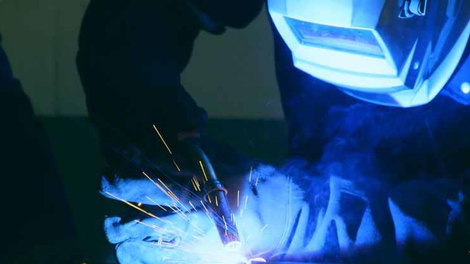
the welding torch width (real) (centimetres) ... 2.6
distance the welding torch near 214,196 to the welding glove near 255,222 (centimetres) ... 6.7
